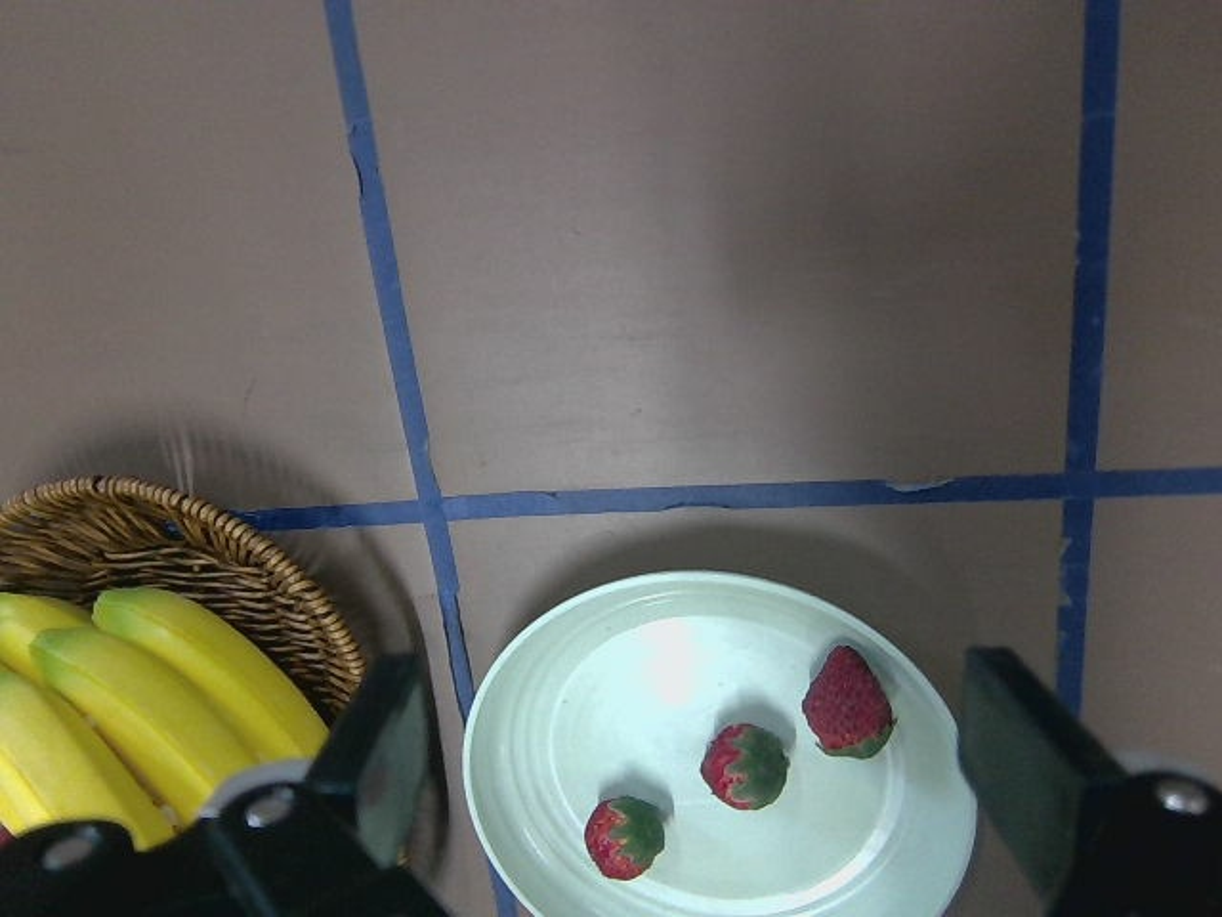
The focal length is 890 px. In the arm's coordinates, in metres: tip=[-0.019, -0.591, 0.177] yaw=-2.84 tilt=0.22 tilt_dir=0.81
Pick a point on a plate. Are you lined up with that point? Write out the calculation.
Plate: pixel (631, 677)
Spot straight below the gripper: (758, 418)
Error right in the image ≈ -0.047 m
Error up in the image ≈ -0.106 m
Image right, in the arm's axes = (cos(yaw), sin(yaw)) = (cos(-2.84), sin(-2.84)) = (-0.955, -0.297)
Image up, in the arm's axes = (-sin(yaw), cos(yaw)) = (0.297, -0.955)
Move = error right × image right + error up × image up = -0.047 × (-0.955, -0.297) + (-0.106) × (0.297, -0.955) = (0.013, 0.115) m
Goal = tip + move = (-0.019, -0.591) + (0.013, 0.115) = (-0.006, -0.476) m
Length of the move = √(0.013² + 0.115²) = 0.116 m
Lined up (within 0.02 m)? 0.116 ≥ 0.02, so no
